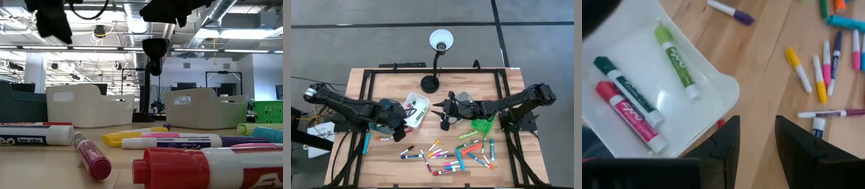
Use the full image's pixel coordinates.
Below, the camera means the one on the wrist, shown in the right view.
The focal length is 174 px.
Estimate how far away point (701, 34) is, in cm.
28.5
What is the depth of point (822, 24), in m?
0.341
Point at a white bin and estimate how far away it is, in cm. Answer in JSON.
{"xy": [634, 59], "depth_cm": 25.1}
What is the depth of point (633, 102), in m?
0.224
